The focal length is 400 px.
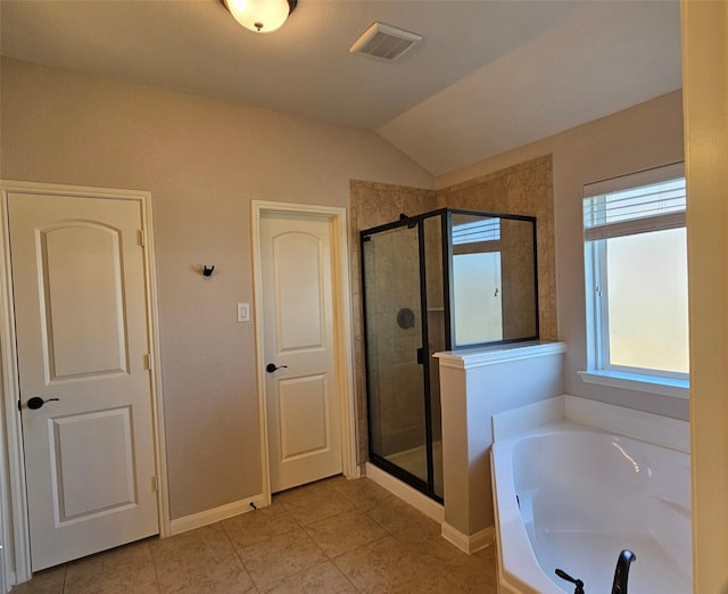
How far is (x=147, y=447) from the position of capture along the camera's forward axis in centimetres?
237

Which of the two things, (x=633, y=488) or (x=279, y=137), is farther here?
(x=279, y=137)

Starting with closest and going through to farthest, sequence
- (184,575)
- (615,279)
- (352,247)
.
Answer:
(184,575) < (615,279) < (352,247)

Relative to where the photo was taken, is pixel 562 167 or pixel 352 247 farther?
pixel 352 247

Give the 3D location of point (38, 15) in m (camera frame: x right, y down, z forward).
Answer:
(-1.44, -1.24, 1.75)

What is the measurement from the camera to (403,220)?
2.70 metres

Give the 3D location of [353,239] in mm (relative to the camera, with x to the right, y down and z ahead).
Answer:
(-84, -444, 3070)

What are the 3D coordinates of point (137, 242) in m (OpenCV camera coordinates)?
(-1.33, -0.32, 2.33)

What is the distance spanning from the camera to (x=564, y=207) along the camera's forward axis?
8.53ft

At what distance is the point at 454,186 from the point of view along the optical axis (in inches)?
132

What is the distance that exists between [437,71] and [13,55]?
2.22 m

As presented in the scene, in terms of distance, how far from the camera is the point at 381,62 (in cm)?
220

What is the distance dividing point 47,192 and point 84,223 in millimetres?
217

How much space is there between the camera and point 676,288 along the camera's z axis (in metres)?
2.18

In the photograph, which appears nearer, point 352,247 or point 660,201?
point 660,201

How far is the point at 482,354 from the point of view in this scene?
87.4 inches

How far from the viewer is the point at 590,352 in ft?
8.32

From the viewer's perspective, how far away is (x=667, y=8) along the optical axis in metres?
1.72

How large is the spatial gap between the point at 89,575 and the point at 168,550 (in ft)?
1.24

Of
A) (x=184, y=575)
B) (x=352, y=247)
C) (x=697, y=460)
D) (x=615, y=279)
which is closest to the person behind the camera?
(x=697, y=460)

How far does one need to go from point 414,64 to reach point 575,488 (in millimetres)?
2548

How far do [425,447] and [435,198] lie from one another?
81.7 inches

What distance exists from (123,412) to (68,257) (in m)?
0.92
